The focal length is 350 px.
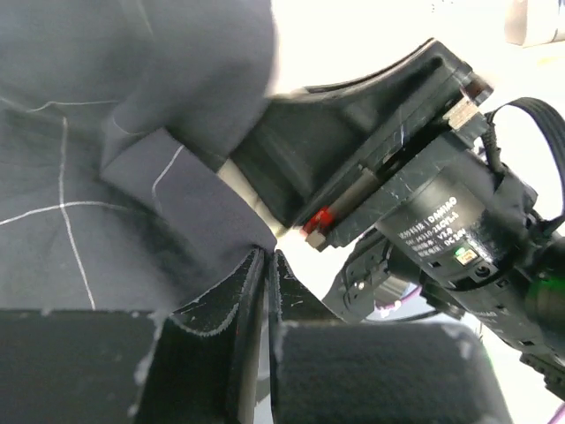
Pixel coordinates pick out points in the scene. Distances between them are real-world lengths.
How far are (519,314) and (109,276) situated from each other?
0.203 meters

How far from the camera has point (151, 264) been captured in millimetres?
184

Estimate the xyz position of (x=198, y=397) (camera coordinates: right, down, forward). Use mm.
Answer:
(-12, 26, 49)

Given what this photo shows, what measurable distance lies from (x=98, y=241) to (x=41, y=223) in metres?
0.030

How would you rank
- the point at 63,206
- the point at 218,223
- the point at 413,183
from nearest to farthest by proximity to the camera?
the point at 413,183, the point at 218,223, the point at 63,206

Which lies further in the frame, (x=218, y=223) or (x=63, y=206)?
(x=63, y=206)

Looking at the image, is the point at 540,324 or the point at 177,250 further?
the point at 177,250

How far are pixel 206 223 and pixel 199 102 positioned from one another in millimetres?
57

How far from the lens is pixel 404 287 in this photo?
539 mm

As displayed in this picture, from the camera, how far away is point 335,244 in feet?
0.512

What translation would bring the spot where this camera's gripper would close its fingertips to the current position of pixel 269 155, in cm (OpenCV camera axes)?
(0.0, -4.6, 1.7)

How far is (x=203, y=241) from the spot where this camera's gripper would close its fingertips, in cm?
3.5

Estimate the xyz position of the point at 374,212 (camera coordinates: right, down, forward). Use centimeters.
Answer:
(3.9, -0.1, 14.4)

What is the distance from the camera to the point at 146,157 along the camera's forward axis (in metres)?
0.165

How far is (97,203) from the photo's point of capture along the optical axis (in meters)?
0.186

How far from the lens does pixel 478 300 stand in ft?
0.536

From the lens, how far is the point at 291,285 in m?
0.100

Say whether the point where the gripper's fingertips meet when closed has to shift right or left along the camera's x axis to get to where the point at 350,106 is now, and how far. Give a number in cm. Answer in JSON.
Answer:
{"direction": "right", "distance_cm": 3.4}

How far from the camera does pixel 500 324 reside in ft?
0.543

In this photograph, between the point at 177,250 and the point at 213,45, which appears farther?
the point at 177,250

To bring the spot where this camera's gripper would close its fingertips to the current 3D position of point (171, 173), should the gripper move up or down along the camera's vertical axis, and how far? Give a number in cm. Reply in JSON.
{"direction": "up", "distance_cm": 3.7}

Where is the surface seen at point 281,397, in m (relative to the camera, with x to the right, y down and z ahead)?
(0.000, 0.016, 0.029)

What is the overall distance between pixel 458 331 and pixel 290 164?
0.132 m

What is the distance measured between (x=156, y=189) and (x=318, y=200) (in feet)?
0.253

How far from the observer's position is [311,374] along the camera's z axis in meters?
0.030

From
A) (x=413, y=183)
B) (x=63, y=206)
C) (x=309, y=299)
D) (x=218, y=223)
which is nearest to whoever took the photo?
(x=309, y=299)

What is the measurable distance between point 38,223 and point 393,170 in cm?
18.0
